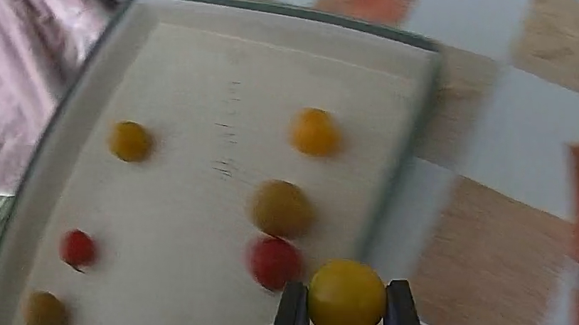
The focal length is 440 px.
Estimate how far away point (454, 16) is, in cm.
22.7
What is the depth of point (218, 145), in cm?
22.7
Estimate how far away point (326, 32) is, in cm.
21.0
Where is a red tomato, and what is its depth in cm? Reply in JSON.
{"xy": [273, 260], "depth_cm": 18.1}
